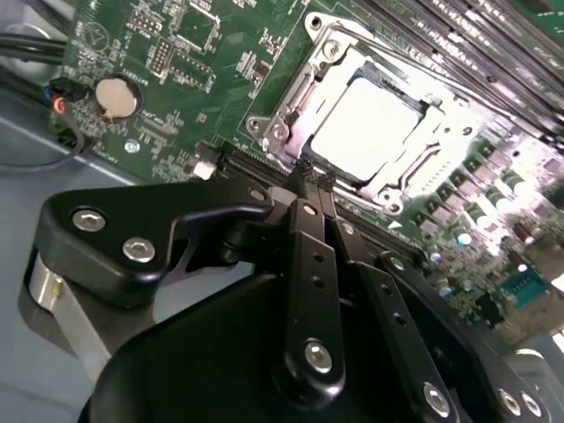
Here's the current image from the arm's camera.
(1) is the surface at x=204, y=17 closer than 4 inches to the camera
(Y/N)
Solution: N
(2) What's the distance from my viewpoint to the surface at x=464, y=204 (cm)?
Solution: It's about 20.1 centimeters away.
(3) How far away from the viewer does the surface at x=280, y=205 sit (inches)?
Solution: Looks like 4.9 inches.
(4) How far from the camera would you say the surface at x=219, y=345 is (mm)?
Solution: Around 64 millimeters.
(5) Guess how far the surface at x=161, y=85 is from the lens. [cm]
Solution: The depth is 17.4 centimeters.
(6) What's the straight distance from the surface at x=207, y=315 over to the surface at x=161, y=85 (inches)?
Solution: I'd say 5.5 inches.
